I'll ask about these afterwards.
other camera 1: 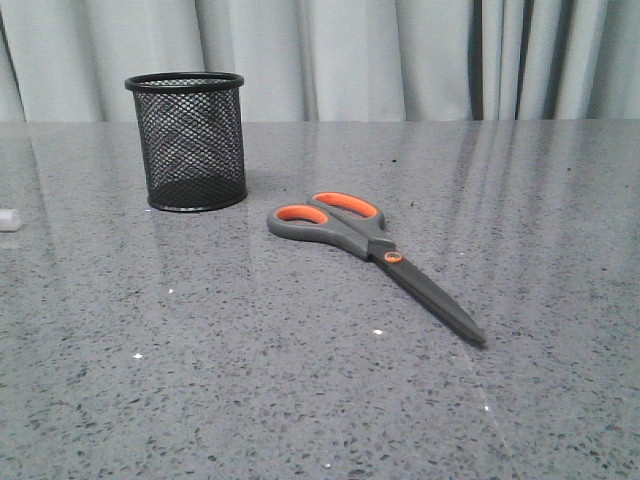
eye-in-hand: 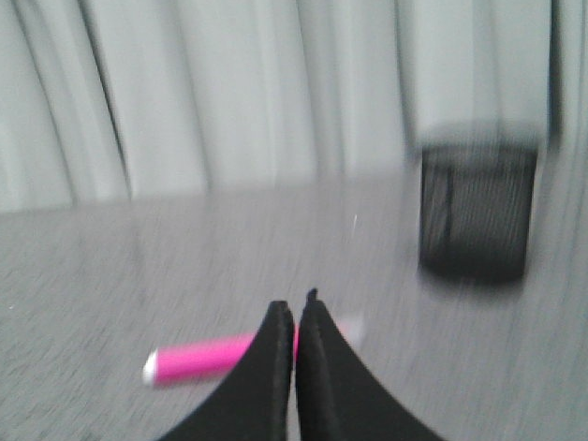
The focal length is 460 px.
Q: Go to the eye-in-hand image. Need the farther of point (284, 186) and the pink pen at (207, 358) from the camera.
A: point (284, 186)
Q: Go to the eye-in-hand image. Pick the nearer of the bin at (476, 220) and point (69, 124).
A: bin at (476, 220)
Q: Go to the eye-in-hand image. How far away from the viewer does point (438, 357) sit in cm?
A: 28.3
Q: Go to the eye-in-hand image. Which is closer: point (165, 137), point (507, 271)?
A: point (507, 271)
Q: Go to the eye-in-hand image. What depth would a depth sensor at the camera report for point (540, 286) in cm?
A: 35.0
